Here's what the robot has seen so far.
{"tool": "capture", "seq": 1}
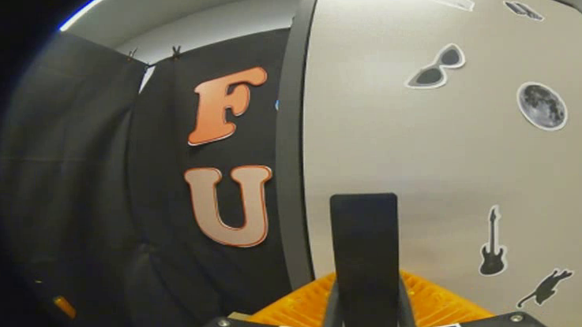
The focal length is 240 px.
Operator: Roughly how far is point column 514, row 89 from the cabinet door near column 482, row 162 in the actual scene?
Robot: 7.4 centimetres
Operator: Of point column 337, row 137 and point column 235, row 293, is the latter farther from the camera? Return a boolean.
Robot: true
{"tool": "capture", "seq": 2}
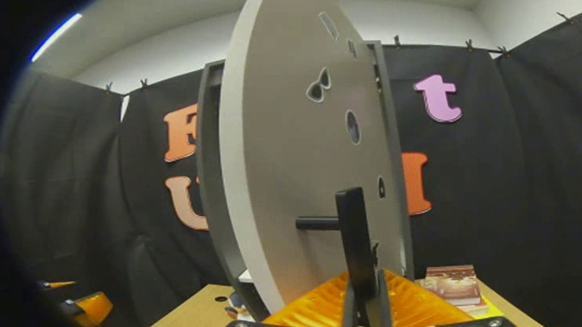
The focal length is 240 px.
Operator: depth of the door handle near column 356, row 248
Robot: 11.4 centimetres
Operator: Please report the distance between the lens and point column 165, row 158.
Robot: 107.7 centimetres
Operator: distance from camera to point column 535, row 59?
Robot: 54.4 centimetres
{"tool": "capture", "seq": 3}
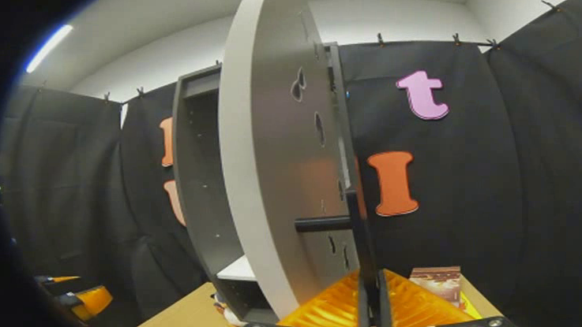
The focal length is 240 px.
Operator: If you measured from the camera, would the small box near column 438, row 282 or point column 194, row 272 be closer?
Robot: the small box near column 438, row 282
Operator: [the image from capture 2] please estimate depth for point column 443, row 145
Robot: 83.8 centimetres
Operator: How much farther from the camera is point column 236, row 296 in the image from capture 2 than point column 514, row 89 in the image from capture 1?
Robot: 54.4 centimetres
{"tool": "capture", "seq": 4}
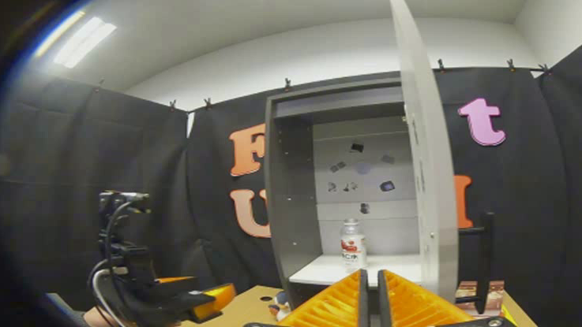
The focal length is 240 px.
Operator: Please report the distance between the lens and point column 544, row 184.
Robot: 58.1 centimetres
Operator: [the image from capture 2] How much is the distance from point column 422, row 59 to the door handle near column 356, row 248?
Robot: 112.7 centimetres
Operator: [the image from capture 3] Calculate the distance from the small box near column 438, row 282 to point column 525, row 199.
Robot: 60.4 centimetres
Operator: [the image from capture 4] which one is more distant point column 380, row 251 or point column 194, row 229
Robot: point column 194, row 229
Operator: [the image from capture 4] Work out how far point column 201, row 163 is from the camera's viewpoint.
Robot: 129.0 centimetres
